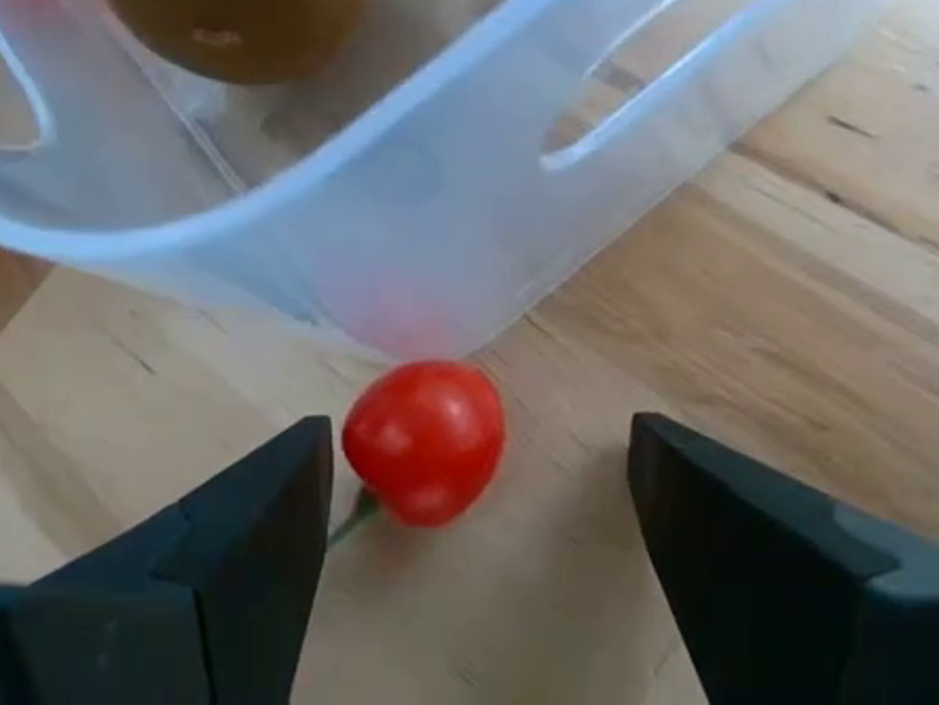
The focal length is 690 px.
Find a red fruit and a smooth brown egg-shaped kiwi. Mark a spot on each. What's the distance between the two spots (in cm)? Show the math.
Red fruit: pixel (424, 430), depth ≈ 9.7 cm
Smooth brown egg-shaped kiwi: pixel (240, 9), depth ≈ 10.4 cm
Difference across the image ≈ 6.9 cm
Depth difference = 10.4 − 9.7 = 0.7 cm
Distance = √(difference across the image² + depth difference²) = √(6.9² + 0.7²) = 6.9 cm
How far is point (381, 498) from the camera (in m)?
0.102
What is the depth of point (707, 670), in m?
0.083
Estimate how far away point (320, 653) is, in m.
0.119
